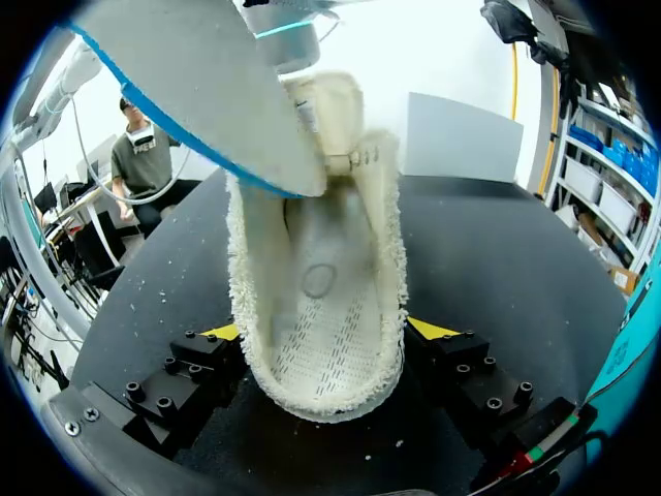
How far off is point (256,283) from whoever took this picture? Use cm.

9.2 cm

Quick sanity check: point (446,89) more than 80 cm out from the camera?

yes

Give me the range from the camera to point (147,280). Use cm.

15.6 cm

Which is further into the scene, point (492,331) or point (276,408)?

point (492,331)

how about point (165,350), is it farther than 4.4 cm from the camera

yes

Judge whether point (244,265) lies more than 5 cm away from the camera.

yes

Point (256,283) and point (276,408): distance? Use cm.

6.6 cm

